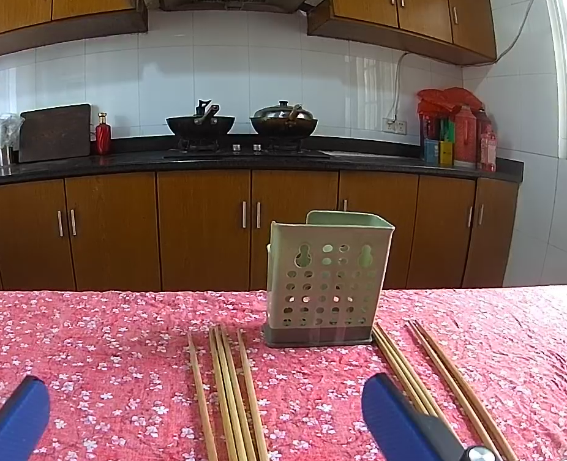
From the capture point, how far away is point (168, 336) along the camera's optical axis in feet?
1.36

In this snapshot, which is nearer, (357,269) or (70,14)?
(357,269)

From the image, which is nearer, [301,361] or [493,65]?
[301,361]

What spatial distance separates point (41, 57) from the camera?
1636 millimetres

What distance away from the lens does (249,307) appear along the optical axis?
0.50 m

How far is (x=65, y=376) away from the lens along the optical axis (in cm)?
31.1

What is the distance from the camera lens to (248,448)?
0.832 feet

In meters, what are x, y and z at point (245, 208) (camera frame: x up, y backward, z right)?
(0.090, -1.533, -0.154)

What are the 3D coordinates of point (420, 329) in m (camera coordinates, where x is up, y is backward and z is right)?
(-0.125, -0.471, 0.188)

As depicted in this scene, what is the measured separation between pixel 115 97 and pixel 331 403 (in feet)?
6.41

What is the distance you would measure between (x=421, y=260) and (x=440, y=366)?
1519 millimetres

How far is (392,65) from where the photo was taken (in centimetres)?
213.2

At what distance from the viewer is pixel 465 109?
6.300 ft

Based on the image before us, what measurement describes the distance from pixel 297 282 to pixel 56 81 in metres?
2.00

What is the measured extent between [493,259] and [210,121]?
5.530 feet

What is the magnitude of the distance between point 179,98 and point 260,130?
52.0 centimetres

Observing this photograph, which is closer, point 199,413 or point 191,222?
point 199,413

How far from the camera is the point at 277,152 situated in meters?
1.67

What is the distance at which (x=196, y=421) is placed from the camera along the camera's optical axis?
28.2cm

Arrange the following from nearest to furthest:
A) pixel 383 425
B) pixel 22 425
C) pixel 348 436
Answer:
pixel 22 425 → pixel 383 425 → pixel 348 436

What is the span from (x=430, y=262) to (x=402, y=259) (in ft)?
0.58

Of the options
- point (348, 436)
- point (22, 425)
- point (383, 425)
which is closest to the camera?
point (22, 425)

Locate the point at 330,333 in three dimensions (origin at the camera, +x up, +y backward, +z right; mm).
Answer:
(-116, -420, 57)
